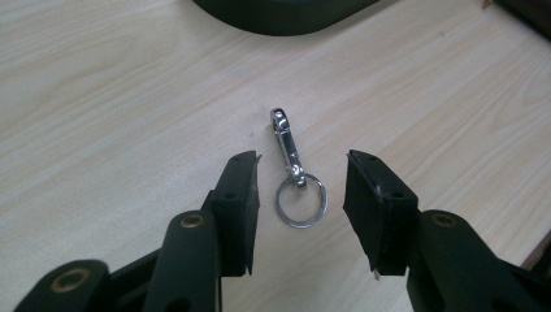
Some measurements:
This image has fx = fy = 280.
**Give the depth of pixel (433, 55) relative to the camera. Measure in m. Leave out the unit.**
0.211

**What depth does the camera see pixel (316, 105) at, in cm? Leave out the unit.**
18.1

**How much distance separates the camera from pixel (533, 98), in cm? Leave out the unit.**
21.8

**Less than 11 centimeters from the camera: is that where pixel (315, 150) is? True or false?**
false

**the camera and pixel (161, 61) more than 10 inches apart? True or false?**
false

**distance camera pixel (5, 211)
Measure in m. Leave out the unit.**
0.135

